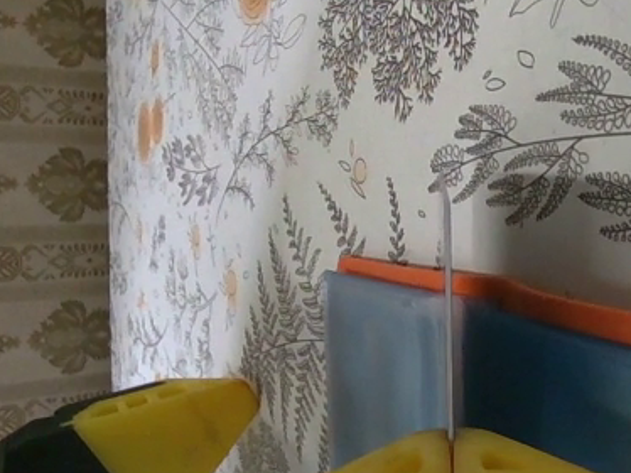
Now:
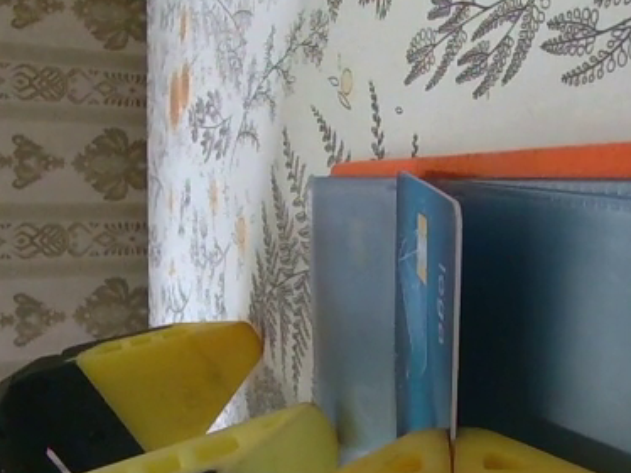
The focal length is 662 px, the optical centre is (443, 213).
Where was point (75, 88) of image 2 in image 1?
[27, 107]
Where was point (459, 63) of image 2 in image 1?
[490, 187]
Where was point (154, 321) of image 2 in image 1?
[119, 350]
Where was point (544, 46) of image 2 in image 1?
[581, 197]
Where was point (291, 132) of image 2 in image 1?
[292, 201]
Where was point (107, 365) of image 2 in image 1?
[103, 428]
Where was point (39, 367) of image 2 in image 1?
[35, 432]
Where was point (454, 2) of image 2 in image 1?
[484, 129]
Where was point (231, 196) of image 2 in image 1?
[219, 247]
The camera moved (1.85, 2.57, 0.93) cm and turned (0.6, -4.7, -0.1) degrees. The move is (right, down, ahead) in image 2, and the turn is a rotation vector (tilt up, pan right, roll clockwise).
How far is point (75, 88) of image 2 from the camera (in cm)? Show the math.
Same point in image 1: (27, 107)
Lens distortion: too large to triangulate
Depth by eye ~ 60.3 cm
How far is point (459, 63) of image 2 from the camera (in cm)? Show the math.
Same point in image 1: (490, 187)
Lens distortion: small
Without the rotation = (490, 187) rotated by (-0.6, 4.7, 0.1) degrees = (545, 194)
Disparity in y = 194 - 63 = 131 px
Pixels from centre = 194 - 213 = -19 px
Depth = (focal length * move down - pixels from centre * move ahead) / disparity = (662 * 2.57 - (-19) * 0.93) / 131 = (1701.34 - (-17.67)) / 131 = 1719.01 / 131 = 13.1 cm
